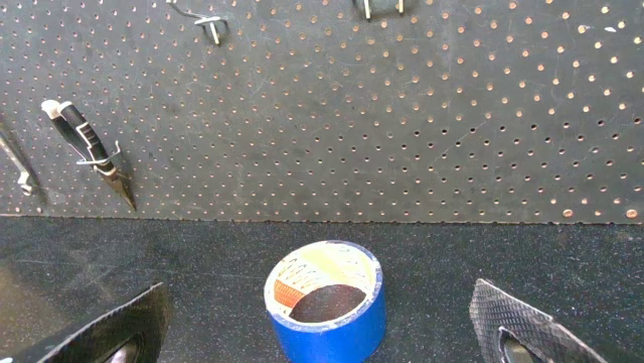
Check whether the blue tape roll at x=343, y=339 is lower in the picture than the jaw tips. Yes
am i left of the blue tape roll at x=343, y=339 Yes
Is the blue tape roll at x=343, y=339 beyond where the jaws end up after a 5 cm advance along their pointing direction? Yes
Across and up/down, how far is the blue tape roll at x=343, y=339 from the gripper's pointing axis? Right: 1.4 cm, then down: 12.3 cm
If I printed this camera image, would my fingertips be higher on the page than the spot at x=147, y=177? No
